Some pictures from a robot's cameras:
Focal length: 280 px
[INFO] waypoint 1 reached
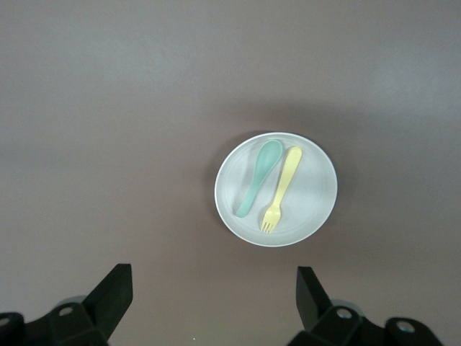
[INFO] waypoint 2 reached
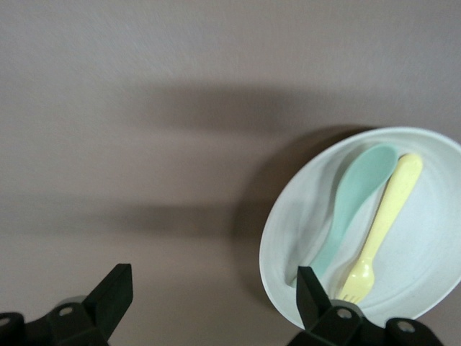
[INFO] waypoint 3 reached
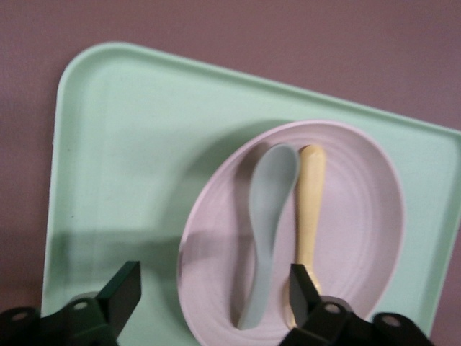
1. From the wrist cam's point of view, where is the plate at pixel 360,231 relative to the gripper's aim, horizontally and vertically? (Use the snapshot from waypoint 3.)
5 inches right, then 0 inches up
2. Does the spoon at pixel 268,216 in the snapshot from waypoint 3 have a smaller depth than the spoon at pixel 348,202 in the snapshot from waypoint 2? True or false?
true
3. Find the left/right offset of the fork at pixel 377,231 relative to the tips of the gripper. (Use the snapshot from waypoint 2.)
6 inches right
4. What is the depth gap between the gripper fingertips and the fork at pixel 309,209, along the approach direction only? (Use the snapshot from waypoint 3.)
approx. 2 inches
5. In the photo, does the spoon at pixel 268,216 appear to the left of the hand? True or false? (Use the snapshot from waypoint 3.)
false
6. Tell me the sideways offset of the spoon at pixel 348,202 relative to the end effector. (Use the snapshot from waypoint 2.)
4 inches right
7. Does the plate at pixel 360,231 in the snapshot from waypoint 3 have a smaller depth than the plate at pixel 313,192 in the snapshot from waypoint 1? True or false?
true
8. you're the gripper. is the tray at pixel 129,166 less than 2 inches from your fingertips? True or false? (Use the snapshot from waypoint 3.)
false
